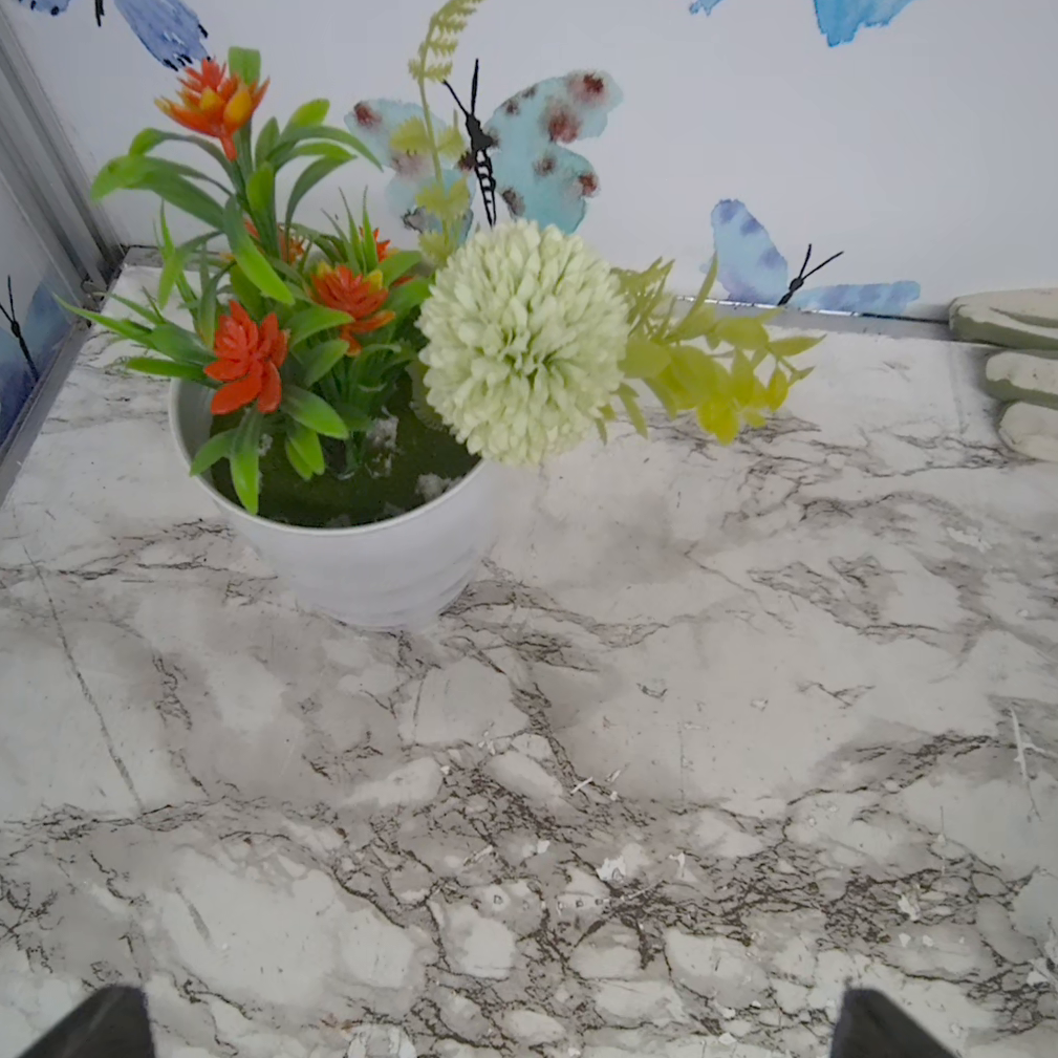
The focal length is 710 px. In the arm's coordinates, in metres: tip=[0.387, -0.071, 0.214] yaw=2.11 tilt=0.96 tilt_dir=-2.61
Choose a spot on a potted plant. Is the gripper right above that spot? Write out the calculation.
Potted plant: at (375, 555)
Going straight down, the gripper lands at: (477, 1020)
Error right in the picture ≈ -0.035 m
Error up in the picture ≈ 0.134 m
Picture right, in the arm's axes = (cos(yaw), sin(yaw)) = (cos(2.11), sin(2.11)) = (-0.513, 0.858)
Picture up, in the arm's axes = (-sin(yaw), cos(yaw)) = (-0.858, -0.513)
Move = error right × picture right + error up × picture up = -0.035 × (-0.513, 0.858) + 0.134 × (-0.858, -0.513) = (-0.097, -0.099) m
Goal = tip + move = (0.387, -0.071) + (-0.097, -0.099) = (0.290, -0.170) m
Length of the move = √((-0.097)² + (-0.099)²) = 0.139 m
Lined up (within 0.02 m)? 0.139 ≥ 0.02, so no
